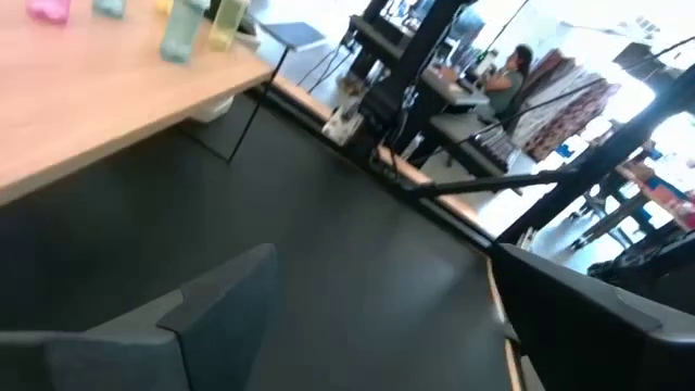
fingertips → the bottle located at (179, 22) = 28 centimetres
